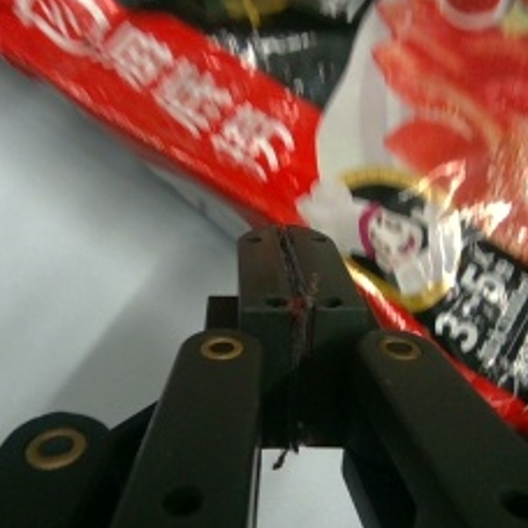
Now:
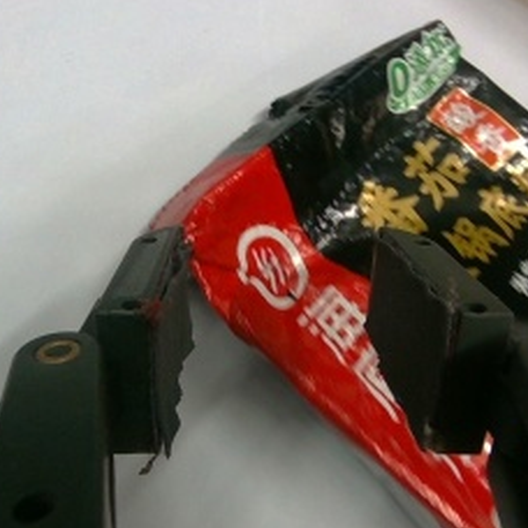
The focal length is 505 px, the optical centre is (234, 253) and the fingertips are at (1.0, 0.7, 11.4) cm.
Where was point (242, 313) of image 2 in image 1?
[19, 47]
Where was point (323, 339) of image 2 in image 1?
[119, 71]
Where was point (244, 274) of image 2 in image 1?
[23, 14]
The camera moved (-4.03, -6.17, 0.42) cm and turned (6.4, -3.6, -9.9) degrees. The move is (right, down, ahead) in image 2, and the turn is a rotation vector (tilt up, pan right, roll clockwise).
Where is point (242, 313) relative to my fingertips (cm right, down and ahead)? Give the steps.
In image 1: (19, 47)
Lens distortion: small
With the camera's turn undone = (19, 47) rotated by (-6.4, 3.6, 9.9) degrees = (94, 85)
Shift in y = 85 − 313 = -228 px
Pixels from centre = 85 − 253 = -168 px
Depth = (focal length × move down − pixels from centre × move ahead) ÷ shift = (505 × (-6.17) − (-168) × 0.42) ÷ (-228) = (-3115.85 − (-70.56)) ÷ (-228) = -3045.29 ÷ (-228) = 13.4 cm
Right of the camera = (x − centre x) × depth ÷ focal length = (242 − 234) × 13.4 ÷ 505 = 0.2 cm
Down from the camera = (y − centre y) × depth ÷ focal length = (313 − 253) × 13.4 ÷ 505 = 1.6 cm
From the fingertips = (right, down, depth) − fingertips = (0.2, 1.6, 13.4) − (1.0, 0.7, 11.4) = (-0.8, 0.9, 2.0) cm
Between the fingers? no
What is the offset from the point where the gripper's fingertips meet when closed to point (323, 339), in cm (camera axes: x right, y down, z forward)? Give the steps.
In image 1: (119, 71)
Lens distortion: small
With the camera's turn undone = (119, 71) rotated by (-6.4, 3.6, 9.9) degrees = (182, 120)
Shift in y = 120 − 339 = -219 px
Pixels from centre = 120 − 253 = -133 px
Depth = (focal length × move down − pixels from centre × move ahead) ÷ shift = (505 × (-6.17) − (-133) × 0.42) ÷ (-219) = (-3115.85 − (-55.86)) ÷ (-219) = -3059.99 ÷ (-219) = 14.0 cm
Right of the camera = (x − centre x) × depth ÷ focal length = (323 − 234) × 14.0 ÷ 505 = 2.5 cm
Down from the camera = (y − centre y) × depth ÷ focal length = (339 − 253) × 14.0 ÷ 505 = 2.4 cm
From the fingertips = (right, down, depth) − fingertips = (2.5, 2.4, 14.0) − (1.0, 0.7, 11.4) = (1.5, 1.7, 2.6) cm
Between the fingers? no
